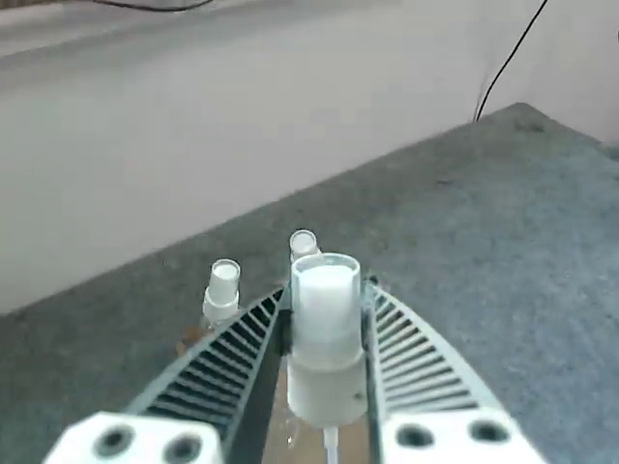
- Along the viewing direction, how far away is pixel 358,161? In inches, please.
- Approximately 23.5 in
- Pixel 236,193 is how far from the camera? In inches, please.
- Approximately 20.2 in
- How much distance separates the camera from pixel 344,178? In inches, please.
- Approximately 23.3 in
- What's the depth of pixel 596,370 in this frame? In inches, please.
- Approximately 14.3 in
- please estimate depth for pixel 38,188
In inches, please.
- Approximately 15.5 in
